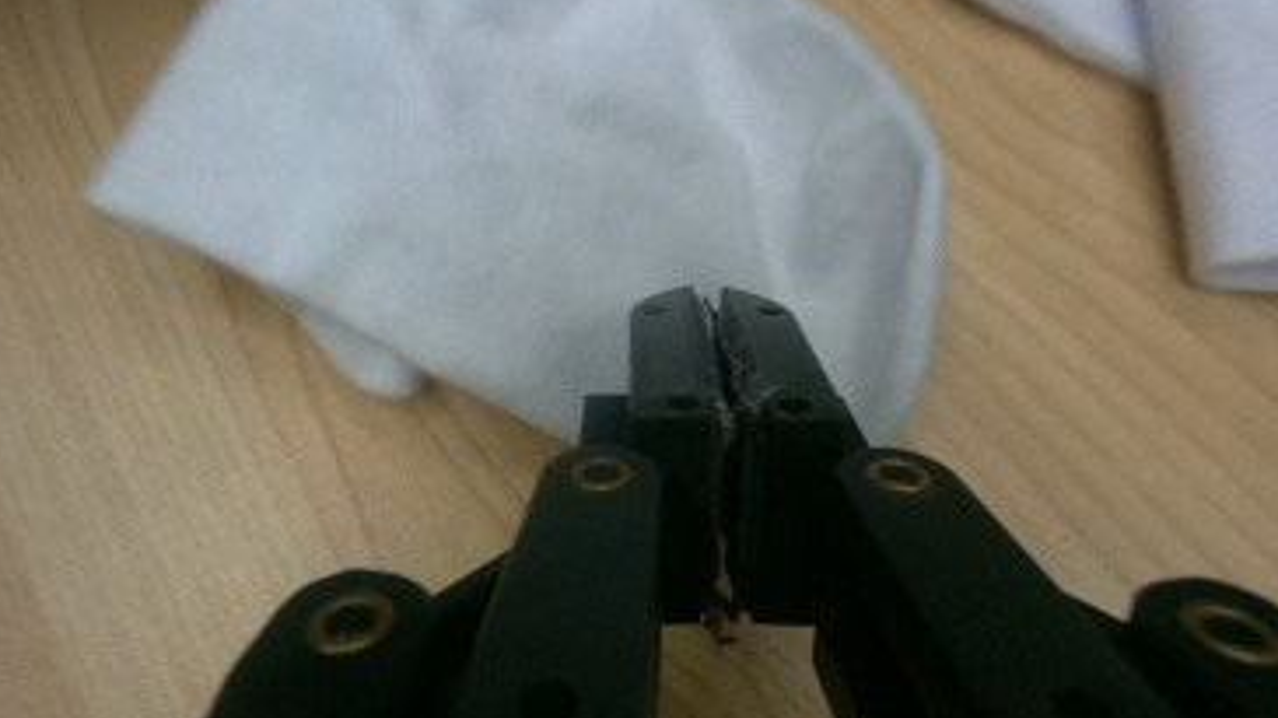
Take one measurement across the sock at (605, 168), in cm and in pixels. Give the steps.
True span ≈ 13.8 cm
Edges: (107, 158), (940, 176)
Span in the image = √((940 − 107)² + (176 − 158)²) = 833 px
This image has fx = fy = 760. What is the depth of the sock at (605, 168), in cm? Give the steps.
Depth = focal length × true span ÷ span in the image = 760 × 13.8 ÷ 833 = 12.6 cm
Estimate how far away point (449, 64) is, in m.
0.12
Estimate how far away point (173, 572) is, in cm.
10.3
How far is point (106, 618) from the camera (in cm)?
10.0
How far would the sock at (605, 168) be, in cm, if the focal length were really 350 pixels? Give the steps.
Depth = focal length × true span ÷ span in the image = 350 × 13.8 ÷ 833 = 5.8 cm
